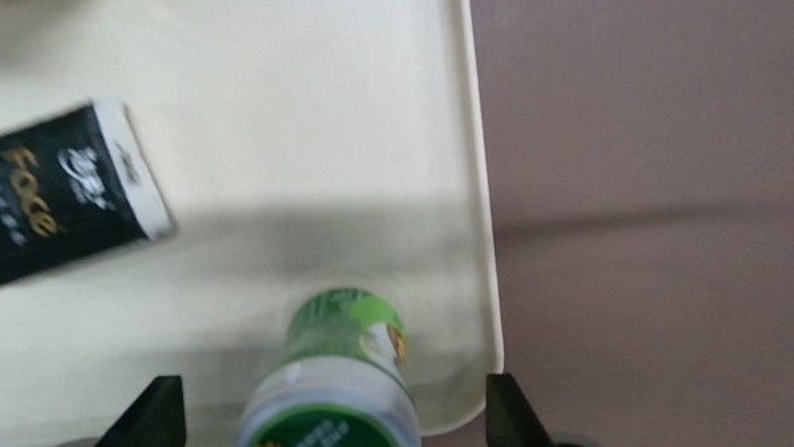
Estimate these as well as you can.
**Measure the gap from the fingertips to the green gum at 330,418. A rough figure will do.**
That's about 2 cm.

